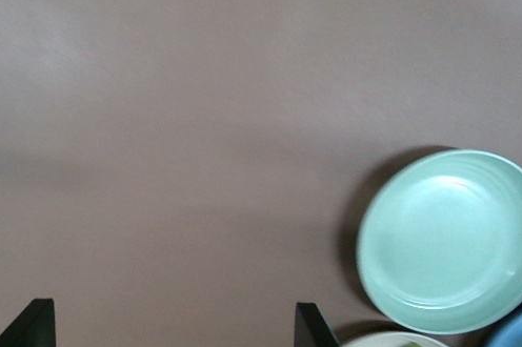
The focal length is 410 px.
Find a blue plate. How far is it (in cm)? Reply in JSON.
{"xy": [446, 240], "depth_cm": 42.3}
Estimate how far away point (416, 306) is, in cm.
43.0
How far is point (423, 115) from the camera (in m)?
0.41
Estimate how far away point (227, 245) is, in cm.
42.9
